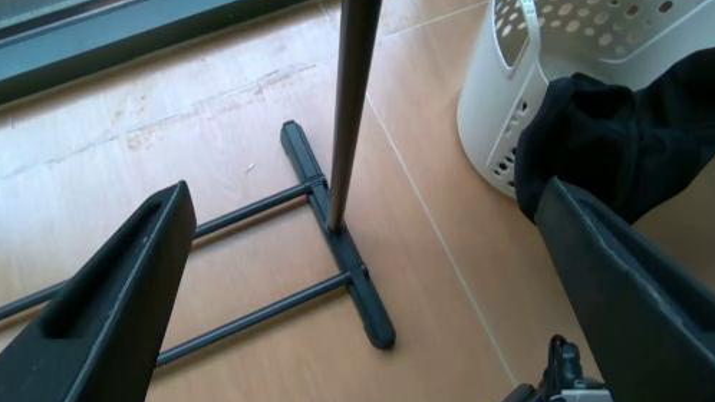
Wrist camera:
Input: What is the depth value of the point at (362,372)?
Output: 0.693 m
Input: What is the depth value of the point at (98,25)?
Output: 0.822 m
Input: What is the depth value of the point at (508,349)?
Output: 0.717 m
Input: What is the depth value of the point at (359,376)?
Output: 0.690 m
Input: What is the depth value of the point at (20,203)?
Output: 0.753 m
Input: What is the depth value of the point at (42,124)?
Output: 0.806 m
